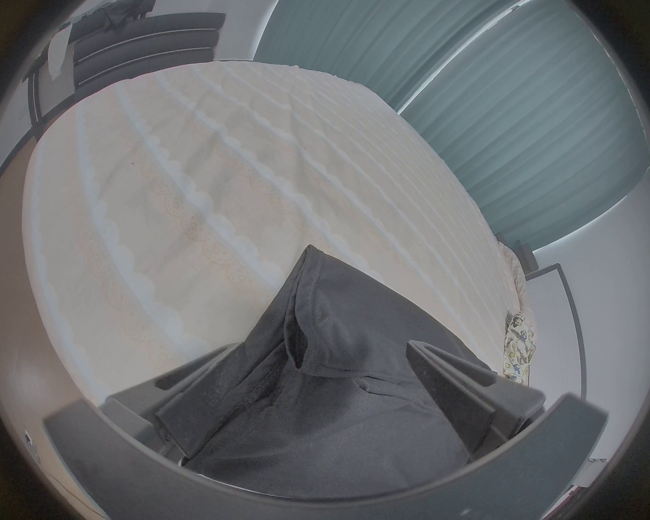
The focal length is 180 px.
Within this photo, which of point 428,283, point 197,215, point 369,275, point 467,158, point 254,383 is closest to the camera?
point 254,383

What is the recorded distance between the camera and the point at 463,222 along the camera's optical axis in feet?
1.723

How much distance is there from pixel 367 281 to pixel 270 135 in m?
0.223

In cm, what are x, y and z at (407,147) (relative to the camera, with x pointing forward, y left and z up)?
(52.2, -29.2, 39.6)

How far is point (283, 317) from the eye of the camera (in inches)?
4.96

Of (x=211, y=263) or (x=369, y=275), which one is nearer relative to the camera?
(x=211, y=263)

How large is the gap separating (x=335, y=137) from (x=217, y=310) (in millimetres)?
329

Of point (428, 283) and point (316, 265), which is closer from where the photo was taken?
point (316, 265)

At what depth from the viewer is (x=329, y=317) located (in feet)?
0.471

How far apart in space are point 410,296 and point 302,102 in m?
0.419

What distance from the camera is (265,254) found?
0.466ft

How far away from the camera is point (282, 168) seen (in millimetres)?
187

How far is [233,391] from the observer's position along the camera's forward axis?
3.51 inches

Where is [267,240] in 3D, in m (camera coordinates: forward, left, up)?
(0.147, 0.049, 0.017)

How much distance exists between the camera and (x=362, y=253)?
0.199m

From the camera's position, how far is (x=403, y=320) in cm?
18.6

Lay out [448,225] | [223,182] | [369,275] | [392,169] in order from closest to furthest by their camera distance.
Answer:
[223,182] < [369,275] < [392,169] < [448,225]

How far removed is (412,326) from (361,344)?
0.081m

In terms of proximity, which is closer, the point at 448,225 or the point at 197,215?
the point at 197,215

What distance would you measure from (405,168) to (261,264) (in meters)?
0.442

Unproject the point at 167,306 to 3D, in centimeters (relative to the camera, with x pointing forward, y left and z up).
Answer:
(9.1, 10.5, -3.1)

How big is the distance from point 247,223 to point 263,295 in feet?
0.206

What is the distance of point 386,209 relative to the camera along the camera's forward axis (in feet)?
0.868
